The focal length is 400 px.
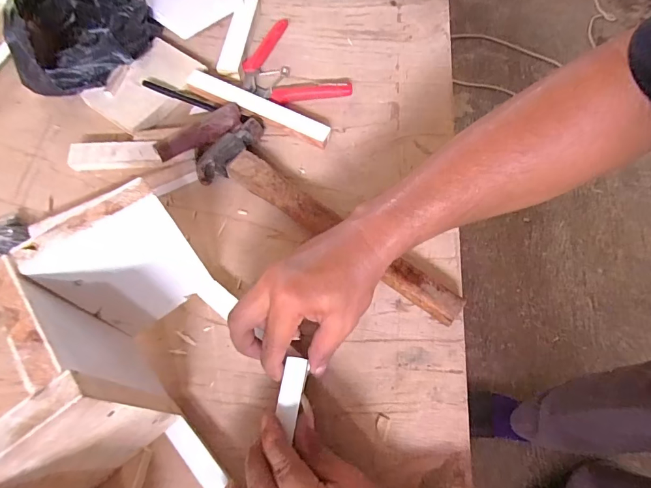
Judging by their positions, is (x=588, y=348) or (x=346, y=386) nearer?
(x=346, y=386)

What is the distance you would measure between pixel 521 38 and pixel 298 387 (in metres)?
1.660

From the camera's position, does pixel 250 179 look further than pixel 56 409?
Yes

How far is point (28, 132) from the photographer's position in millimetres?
468

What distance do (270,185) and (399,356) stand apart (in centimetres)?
21.2

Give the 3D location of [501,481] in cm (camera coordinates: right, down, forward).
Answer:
(41.7, 56.0, 94.1)

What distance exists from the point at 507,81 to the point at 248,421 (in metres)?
1.496

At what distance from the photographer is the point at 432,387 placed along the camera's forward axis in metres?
0.352

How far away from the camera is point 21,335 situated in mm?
211

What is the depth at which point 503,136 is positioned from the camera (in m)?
0.300

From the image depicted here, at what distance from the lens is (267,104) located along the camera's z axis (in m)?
0.462

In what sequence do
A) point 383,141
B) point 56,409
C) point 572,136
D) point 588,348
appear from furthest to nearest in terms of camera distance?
point 588,348, point 383,141, point 572,136, point 56,409

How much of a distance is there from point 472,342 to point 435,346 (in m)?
0.777

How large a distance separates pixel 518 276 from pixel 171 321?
1.039m

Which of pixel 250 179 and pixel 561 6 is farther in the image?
pixel 561 6

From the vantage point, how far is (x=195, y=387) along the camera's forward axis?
35.5 centimetres

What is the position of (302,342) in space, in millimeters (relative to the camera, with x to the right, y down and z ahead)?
(-21, 87, 354)

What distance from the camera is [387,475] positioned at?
1.055 ft

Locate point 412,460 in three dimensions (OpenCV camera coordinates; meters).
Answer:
(0.071, 0.177, 0.325)

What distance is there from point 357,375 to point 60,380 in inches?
9.05

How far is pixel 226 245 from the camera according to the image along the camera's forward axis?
407mm

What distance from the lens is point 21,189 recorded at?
0.442m

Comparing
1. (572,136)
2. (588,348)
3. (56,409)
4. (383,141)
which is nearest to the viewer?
(56,409)
